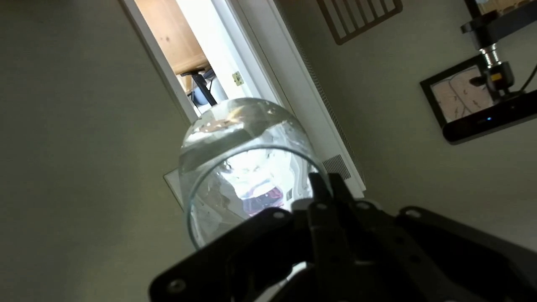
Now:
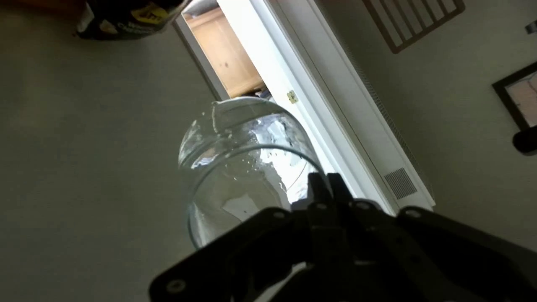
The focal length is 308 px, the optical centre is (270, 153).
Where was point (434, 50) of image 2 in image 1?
[373, 45]
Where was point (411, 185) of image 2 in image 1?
[346, 171]
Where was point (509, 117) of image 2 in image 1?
[432, 112]
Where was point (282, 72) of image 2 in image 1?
[228, 52]
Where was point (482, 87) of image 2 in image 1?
[412, 84]
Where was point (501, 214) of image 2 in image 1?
[419, 199]
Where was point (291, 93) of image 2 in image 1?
[236, 74]
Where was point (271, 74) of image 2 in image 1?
[216, 54]
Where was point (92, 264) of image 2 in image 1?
[3, 254]
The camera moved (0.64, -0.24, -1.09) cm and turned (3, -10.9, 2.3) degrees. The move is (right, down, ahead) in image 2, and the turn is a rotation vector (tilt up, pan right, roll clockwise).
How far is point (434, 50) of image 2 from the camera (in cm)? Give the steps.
Same point in image 1: (373, 45)
Lens distortion: small
With the camera's turn undone = (373, 45) rotated by (-3, 10.9, -2.3) degrees = (436, 49)
Disparity in x = 436 − 434 = 2 px, too small to triangulate
Estimated depth ≈ 152.1 cm
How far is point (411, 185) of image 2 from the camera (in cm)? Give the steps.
Same point in image 1: (346, 171)
Lens distortion: small
With the camera's turn undone = (346, 171) rotated by (-3, 10.9, -2.3) degrees = (414, 185)
Disparity in x = 414 − 411 = 3 px, too small to triangulate
Estimated depth ≈ 124.1 cm
